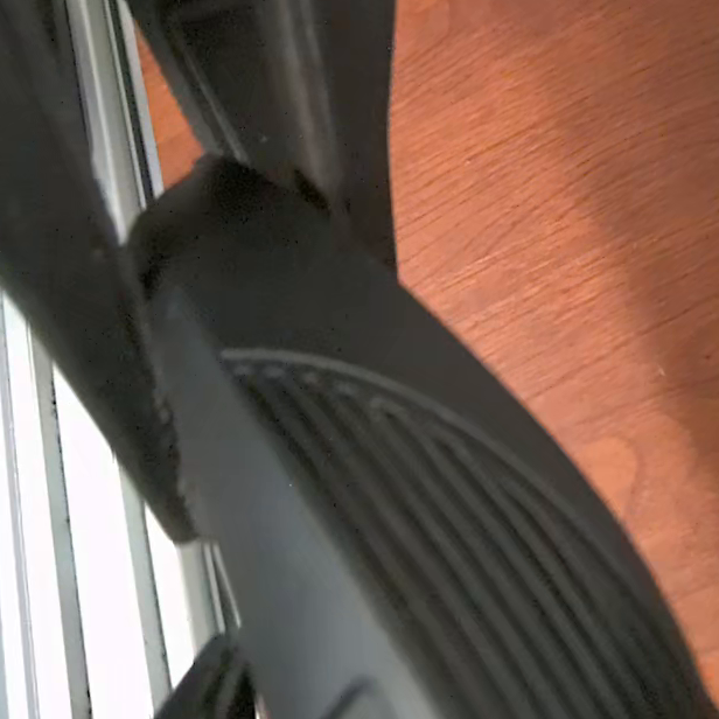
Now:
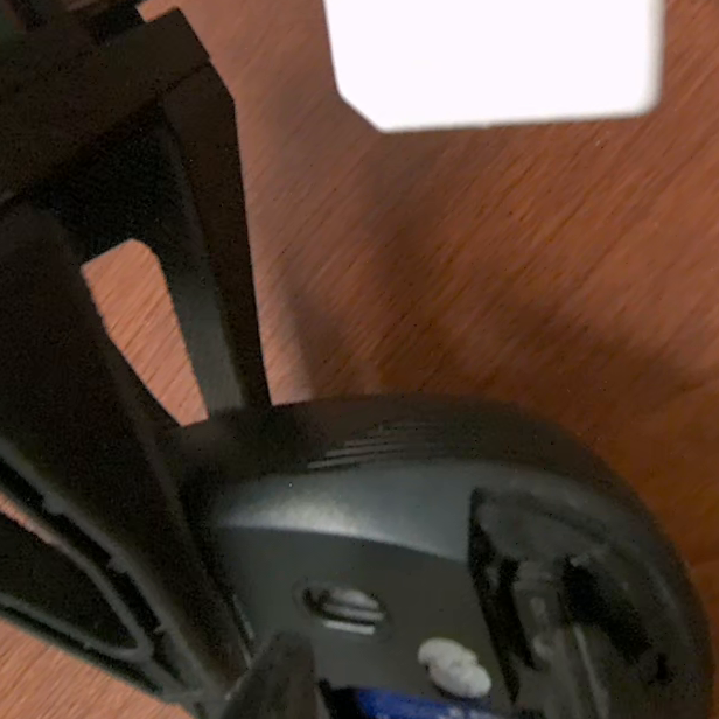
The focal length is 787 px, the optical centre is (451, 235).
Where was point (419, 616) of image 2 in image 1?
moved
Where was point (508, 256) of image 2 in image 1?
out of view
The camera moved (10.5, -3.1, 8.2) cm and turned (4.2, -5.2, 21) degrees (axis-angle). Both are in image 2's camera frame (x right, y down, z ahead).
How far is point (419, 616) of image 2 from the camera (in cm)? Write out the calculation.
Match in image 1: it moved, so can't triangulate
Depth ~ 10.5 cm
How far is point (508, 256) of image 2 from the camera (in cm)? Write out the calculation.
Match in image 1: out of view, so can't triangulate
Depth ~ 15.7 cm
